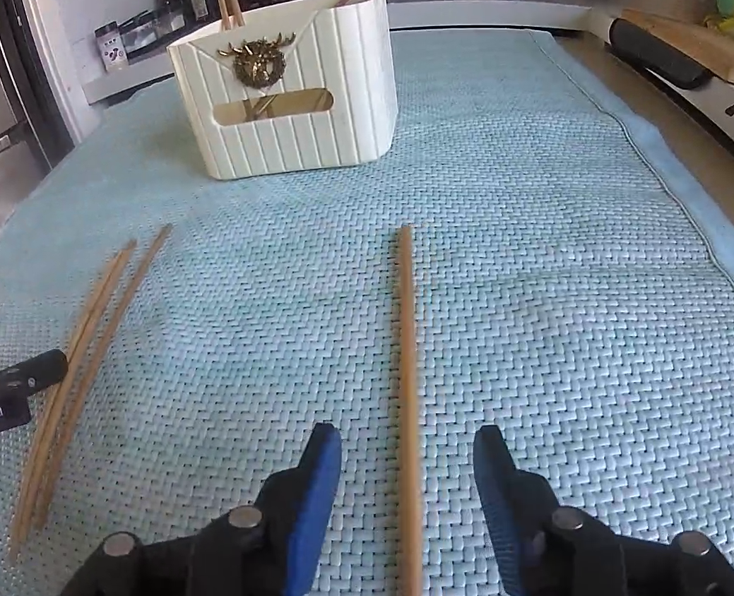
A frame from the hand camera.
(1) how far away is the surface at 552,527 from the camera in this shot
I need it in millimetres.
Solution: 68 millimetres
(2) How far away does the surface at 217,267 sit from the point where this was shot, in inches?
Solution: 10.4 inches
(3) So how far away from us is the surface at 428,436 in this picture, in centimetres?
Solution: 16.6 centimetres
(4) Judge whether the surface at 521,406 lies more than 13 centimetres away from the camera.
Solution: yep
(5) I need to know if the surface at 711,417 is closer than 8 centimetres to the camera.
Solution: nope
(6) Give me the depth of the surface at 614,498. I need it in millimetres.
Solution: 131 millimetres
